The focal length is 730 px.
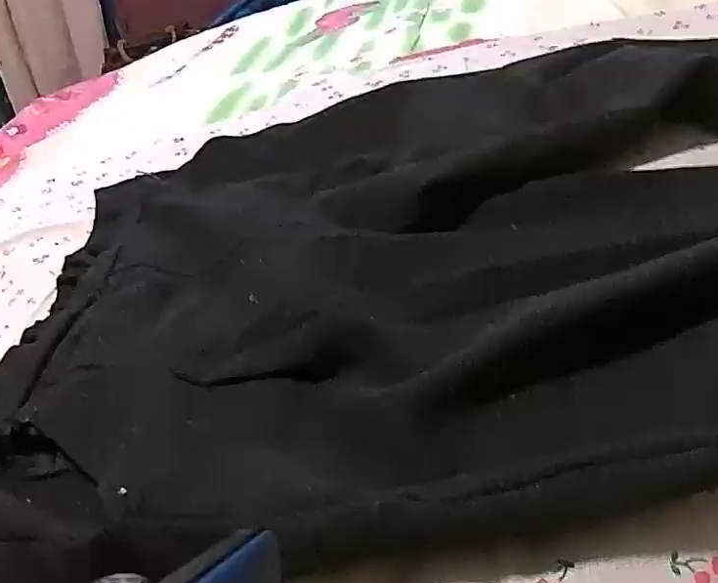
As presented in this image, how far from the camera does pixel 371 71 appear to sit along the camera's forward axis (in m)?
0.681

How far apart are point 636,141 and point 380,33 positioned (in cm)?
49.8

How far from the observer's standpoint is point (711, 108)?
38.4cm

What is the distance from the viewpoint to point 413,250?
0.330 meters

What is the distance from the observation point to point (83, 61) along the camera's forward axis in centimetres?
229.4

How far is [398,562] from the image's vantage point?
0.216 metres

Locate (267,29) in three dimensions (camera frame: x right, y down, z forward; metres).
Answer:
(-0.160, -0.417, 1.106)

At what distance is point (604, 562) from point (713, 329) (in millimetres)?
101

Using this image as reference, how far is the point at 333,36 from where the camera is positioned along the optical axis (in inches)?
35.26

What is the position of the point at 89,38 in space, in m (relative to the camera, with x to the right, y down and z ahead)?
(-0.960, -0.871, 2.280)

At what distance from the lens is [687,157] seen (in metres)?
0.369

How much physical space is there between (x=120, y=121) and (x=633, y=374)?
864 mm

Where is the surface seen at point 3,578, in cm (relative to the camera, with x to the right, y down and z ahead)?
(-14.3, 10.3, 24.1)

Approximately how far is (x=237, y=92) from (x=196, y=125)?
3.60 inches

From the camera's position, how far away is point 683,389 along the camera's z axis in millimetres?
222

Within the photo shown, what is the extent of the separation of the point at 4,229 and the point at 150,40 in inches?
70.39

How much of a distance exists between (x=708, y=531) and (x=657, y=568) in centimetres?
2.1

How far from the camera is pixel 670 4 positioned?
63.1 cm
